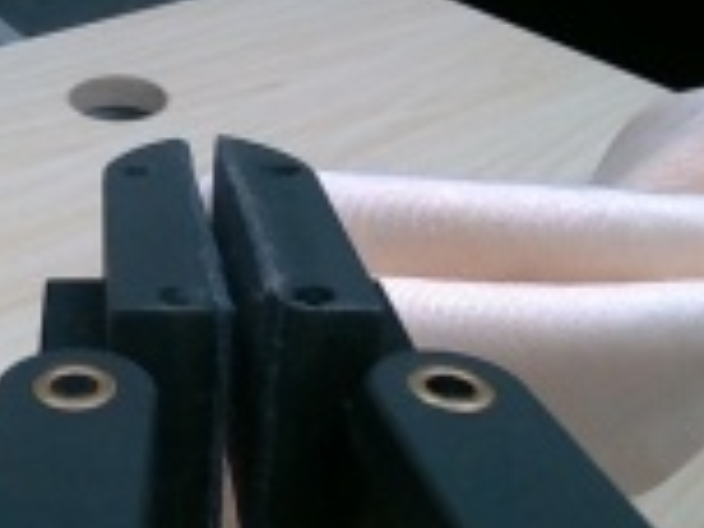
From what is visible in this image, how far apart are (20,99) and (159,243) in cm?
42.3

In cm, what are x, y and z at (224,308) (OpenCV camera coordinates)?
(-1.0, 0.3, 7.9)

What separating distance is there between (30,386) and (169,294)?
0.015 metres

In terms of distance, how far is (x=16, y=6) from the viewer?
221.1cm

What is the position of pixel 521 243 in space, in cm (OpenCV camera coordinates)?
(2.1, -0.3, 13.8)

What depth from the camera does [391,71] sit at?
55.3 cm

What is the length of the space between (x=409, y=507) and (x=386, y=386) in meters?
0.010

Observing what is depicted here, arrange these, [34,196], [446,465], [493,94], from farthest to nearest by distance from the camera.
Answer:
[493,94]
[34,196]
[446,465]

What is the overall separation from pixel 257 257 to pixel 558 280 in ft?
0.213

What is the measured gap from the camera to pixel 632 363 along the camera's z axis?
13.6 centimetres

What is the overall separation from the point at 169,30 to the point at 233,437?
511mm

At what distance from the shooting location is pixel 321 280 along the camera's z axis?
0.082 metres

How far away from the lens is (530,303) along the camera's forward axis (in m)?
0.132

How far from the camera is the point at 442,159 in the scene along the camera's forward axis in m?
0.483

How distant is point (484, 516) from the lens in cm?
6.2

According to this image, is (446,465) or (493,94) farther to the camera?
(493,94)

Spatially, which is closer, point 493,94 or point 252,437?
point 252,437

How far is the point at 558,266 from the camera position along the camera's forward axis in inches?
5.51

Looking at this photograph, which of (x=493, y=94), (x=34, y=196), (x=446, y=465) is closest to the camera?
(x=446, y=465)

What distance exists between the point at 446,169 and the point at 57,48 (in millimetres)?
220

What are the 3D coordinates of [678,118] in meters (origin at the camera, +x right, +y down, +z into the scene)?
(0.057, -0.027, 0.197)

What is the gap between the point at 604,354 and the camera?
13.3cm
